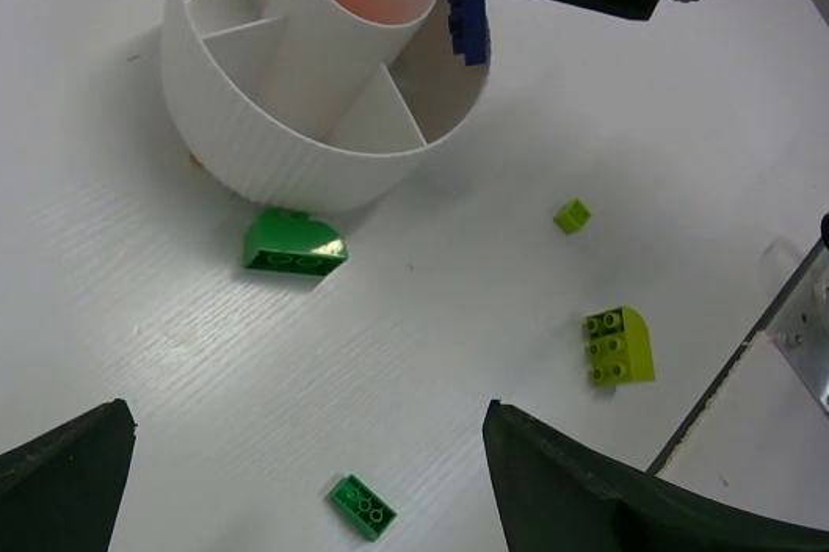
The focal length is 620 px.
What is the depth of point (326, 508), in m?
0.317
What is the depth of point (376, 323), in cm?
34.8
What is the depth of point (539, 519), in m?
0.112
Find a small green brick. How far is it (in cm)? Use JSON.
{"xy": [356, 502], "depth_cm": 31.8}
